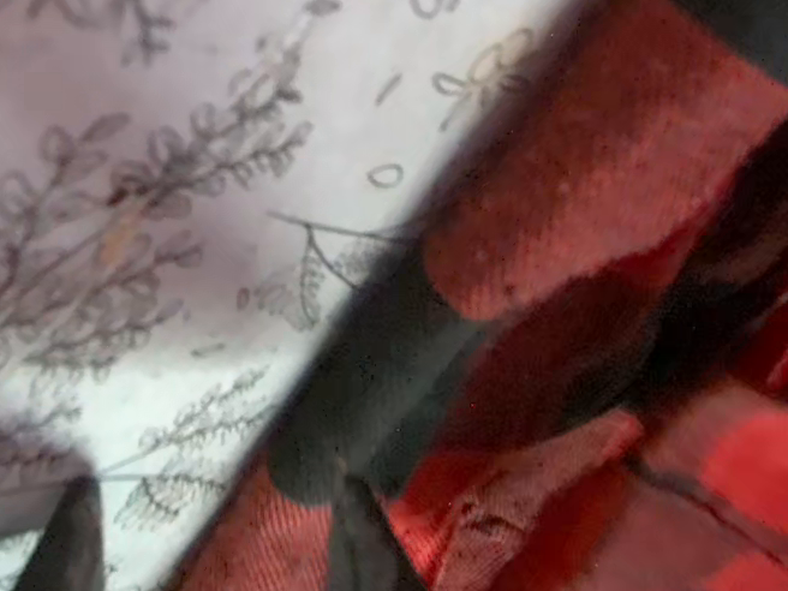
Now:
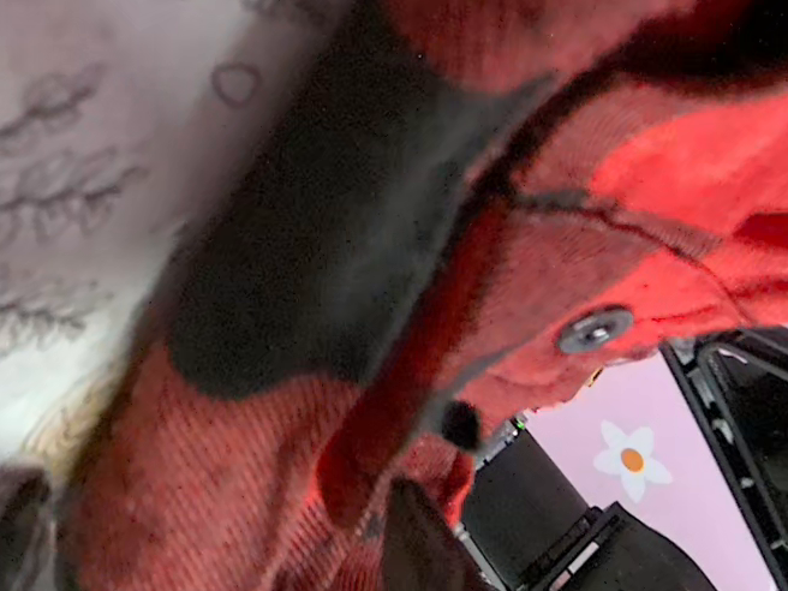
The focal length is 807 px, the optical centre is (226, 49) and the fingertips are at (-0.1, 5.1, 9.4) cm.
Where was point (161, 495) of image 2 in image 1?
[256, 579]
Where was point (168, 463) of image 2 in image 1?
[263, 554]
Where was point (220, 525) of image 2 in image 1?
out of view
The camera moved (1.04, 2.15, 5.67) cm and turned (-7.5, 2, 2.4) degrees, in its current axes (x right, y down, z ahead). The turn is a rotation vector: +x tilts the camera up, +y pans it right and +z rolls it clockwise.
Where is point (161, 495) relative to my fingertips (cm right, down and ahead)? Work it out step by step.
In image 1: (256, 579)
Lens distortion: small
Without the rotation = (256, 579) rotated by (7.5, -2, -2.4) degrees = (245, 438)
Disparity in x = 245 - 161 = 84 px
Pixels from centre = 245 - 226 = 19 px
Depth = (focal length * move right - pixels from centre * move ahead) / disparity = (807 * 1.04 - 19 * 5.67) / 84 = (839.28 - 107.73) / 84 = 731.55 / 84 = 8.7 cm
Right of the camera ~ -0.7 cm
Down from the camera ~ 4.5 cm
From the fingertips = (right, down, depth) - fingertips = (-0.7, 4.5, 8.7) - (-0.1, 5.1, 9.4) = (-0.6, -0.6, -0.7) cm
Between the fingers? yes
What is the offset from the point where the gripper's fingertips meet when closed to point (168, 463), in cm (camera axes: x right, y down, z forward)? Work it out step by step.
In image 1: (263, 554)
Lens distortion: small
Without the rotation = (263, 554) rotated by (7.5, -2, -2.4) degrees = (251, 416)
Disparity in x = 251 - 168 = 83 px
Pixels from centre = 251 - 226 = 25 px
Depth = (focal length * move right - pixels from centre * move ahead) / disparity = (807 * 1.04 - 25 * 5.67) / 83 = (839.28 - 141.75) / 83 = 697.53 / 83 = 8.4 cm
Right of the camera ~ -0.6 cm
Down from the camera ~ 4.0 cm
From the fingertips = (right, down, depth) - fingertips = (-0.6, 4.0, 8.4) - (-0.1, 5.1, 9.4) = (-0.5, -1.1, -1.0) cm
Between the fingers? maybe
